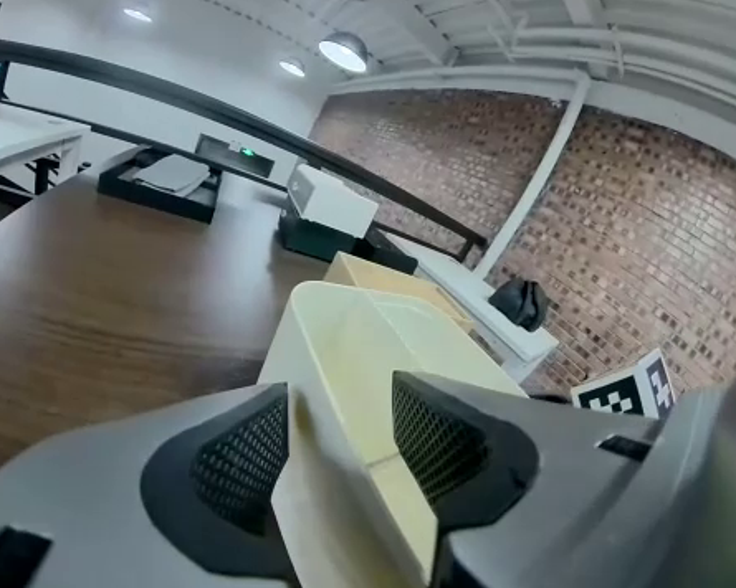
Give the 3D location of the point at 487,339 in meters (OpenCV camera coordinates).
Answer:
(0.403, 0.162, 0.823)

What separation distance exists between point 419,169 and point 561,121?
1.688 meters

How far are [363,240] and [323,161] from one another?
67.2 centimetres

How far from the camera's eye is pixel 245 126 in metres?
0.770

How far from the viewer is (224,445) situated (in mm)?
70

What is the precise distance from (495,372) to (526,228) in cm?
212.6

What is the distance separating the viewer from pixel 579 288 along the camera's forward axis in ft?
5.028

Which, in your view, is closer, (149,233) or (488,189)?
(149,233)

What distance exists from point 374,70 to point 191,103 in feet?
15.694

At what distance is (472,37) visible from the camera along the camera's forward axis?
6.317 ft

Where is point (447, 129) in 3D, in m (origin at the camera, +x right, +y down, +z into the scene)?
(0.988, -1.924, 2.520)

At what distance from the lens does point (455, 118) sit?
2.429 m

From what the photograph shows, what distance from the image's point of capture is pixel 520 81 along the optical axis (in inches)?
69.10

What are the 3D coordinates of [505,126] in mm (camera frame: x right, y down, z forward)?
(1406, -1603, 1975)

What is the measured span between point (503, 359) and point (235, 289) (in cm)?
80.6

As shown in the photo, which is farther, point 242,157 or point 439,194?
point 242,157

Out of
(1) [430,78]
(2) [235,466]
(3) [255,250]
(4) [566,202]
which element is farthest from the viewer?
(1) [430,78]

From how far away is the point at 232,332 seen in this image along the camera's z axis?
0.261 meters

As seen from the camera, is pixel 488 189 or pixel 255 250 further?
pixel 488 189

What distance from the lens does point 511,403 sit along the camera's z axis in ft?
0.275

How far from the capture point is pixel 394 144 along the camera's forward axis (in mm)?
3200

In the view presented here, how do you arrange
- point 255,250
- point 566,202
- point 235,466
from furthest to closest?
point 566,202 → point 255,250 → point 235,466

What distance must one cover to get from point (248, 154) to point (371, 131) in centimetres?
308.2
